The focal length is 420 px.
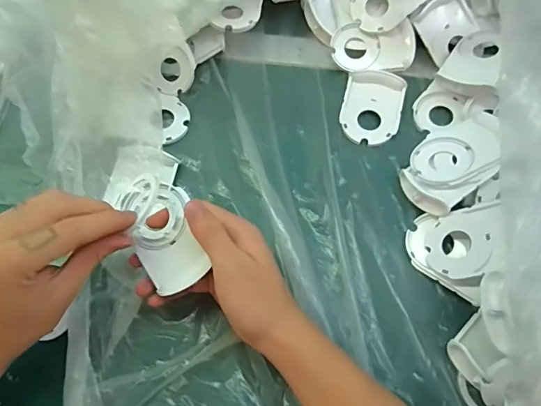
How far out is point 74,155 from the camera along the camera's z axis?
360 millimetres

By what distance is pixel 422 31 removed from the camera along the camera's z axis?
44.1 cm

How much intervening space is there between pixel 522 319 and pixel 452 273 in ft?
0.232

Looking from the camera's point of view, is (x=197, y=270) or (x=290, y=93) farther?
(x=290, y=93)

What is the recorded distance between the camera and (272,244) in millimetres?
366

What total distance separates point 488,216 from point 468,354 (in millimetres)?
106

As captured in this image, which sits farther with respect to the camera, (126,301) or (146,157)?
(146,157)

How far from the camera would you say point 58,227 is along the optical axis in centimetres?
25.8

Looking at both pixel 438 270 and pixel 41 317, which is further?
pixel 438 270

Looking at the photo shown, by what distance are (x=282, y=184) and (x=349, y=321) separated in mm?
137

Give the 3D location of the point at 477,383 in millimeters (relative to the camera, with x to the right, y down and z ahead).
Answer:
(150, 130, 306)

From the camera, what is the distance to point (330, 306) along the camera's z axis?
348mm

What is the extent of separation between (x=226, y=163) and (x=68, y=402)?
0.754ft

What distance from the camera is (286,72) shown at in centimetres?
44.9

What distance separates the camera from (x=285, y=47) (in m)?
0.467

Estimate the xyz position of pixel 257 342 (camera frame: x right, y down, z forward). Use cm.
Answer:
(-0.9, 9.4, 28.5)

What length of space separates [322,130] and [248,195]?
3.88 inches

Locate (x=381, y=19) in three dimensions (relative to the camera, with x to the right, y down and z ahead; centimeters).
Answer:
(11.5, -19.0, 43.8)

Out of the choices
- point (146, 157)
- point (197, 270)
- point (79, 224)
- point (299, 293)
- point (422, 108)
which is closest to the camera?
point (79, 224)

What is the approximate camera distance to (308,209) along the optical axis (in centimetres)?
38.7

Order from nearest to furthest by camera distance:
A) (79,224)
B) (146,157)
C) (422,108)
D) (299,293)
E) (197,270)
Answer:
(79,224) → (197,270) → (299,293) → (146,157) → (422,108)

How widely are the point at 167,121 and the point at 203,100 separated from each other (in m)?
0.043

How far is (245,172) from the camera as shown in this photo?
40.0 centimetres
